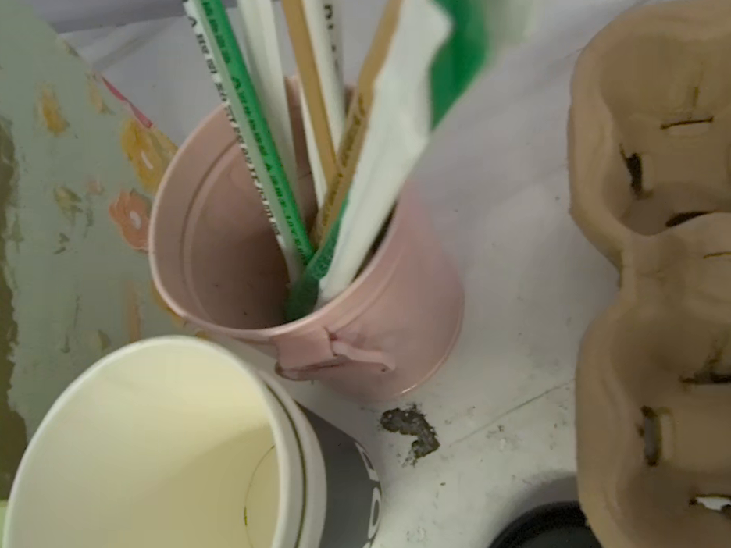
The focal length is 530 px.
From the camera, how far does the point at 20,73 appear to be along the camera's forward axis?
0.238 metres

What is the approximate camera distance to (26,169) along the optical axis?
8.87 inches

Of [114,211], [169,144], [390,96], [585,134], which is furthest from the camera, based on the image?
[169,144]

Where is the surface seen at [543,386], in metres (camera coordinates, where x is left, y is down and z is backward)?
(-0.086, 0.050, -0.239)

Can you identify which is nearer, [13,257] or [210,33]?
[210,33]

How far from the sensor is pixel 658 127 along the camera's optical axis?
23.6cm

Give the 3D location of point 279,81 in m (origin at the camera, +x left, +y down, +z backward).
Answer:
(0.029, -0.064, -0.196)

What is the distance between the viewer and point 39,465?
0.554 feet

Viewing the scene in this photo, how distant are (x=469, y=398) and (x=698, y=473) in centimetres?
10.2

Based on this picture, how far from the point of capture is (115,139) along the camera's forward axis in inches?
11.26

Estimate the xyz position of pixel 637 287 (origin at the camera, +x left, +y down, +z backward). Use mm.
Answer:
(-104, 5, -188)

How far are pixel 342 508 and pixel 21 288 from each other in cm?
13.8

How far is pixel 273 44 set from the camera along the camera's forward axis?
18.7cm

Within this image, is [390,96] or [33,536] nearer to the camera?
[390,96]

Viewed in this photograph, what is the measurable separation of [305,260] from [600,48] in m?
0.148

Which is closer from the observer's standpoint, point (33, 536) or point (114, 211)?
point (33, 536)

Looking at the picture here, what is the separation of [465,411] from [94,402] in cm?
15.4

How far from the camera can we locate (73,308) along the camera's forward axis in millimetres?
225

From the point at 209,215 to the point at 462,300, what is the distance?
124 mm

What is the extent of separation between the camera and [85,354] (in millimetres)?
224

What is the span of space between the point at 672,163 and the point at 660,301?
0.261 feet

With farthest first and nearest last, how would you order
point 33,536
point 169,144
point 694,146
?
point 169,144
point 694,146
point 33,536

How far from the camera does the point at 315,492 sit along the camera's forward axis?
0.512 feet
